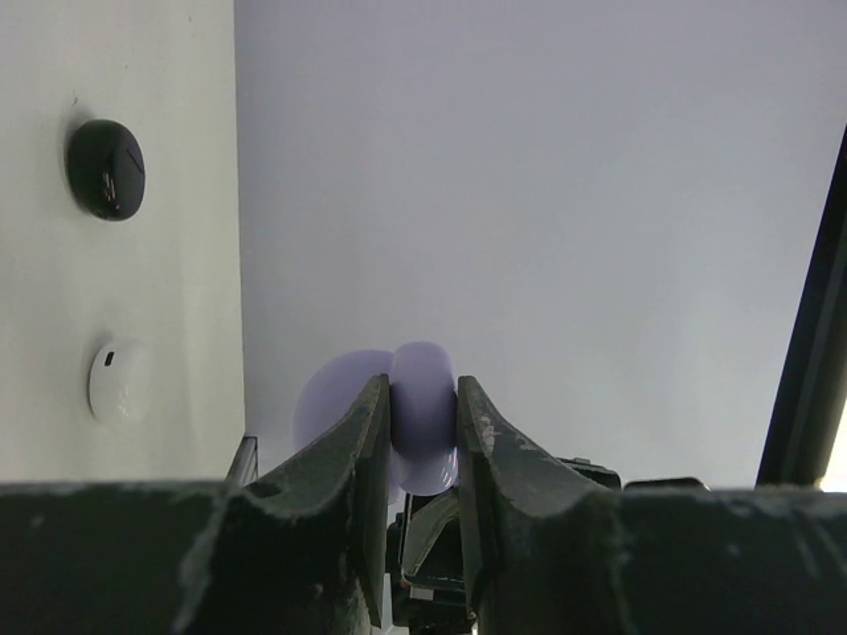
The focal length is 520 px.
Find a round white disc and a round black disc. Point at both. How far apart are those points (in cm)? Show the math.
Round white disc: at (118, 381), depth ≈ 26.3 cm
Round black disc: at (105, 167), depth ≈ 24.1 cm
Gap in the image plane ≈ 10.4 cm
Depth gap = 26.3 - 24.1 = 2.2 cm
Total distance = √(gap in the image plane² + depth gap²) = √(10.4² + 2.2²) = 10.6 cm
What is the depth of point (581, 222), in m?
0.78
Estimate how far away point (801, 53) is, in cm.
76.3
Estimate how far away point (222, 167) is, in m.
0.55
